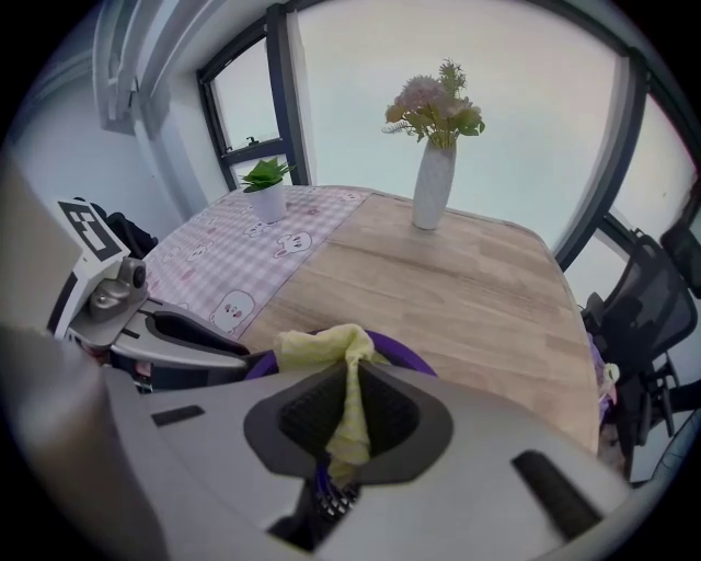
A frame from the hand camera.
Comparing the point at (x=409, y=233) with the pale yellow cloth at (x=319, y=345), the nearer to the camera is the pale yellow cloth at (x=319, y=345).
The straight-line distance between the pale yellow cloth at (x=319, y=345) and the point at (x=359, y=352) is 31 millimeters.
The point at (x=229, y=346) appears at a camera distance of 121 millimeters.
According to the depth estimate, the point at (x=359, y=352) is 114 millimeters from the camera.
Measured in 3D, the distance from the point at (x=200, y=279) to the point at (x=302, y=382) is 384 millimeters.
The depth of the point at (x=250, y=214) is 474 millimeters.
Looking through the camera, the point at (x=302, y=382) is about 73 millimeters away.
